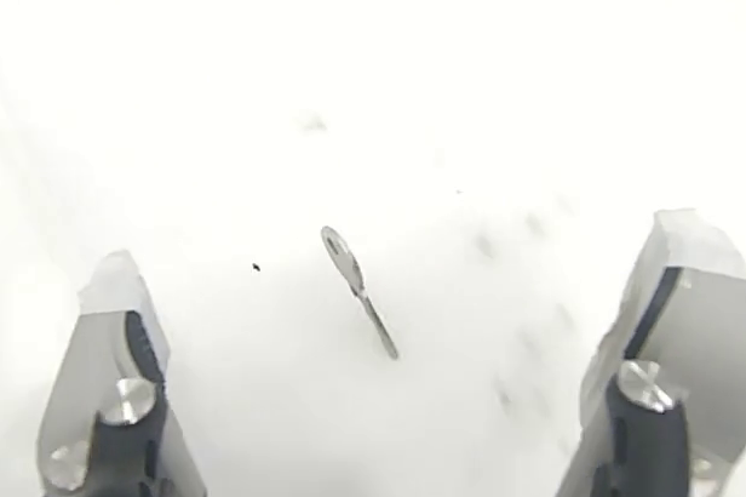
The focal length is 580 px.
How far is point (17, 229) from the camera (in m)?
0.16
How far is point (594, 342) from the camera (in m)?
0.16
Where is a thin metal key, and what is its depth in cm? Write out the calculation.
Position in the image: (339, 252)
Edges: (324, 227), (397, 350)
Size in pixels = sqrt((397 - 324)^2 + (350 - 227)^2) = 143 px
Physical size ≈ 3.9 cm
Depth = focal length * physical size / size in pixels = 580 * 3.9 / 143 = 15.8 cm
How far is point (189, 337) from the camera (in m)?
0.15
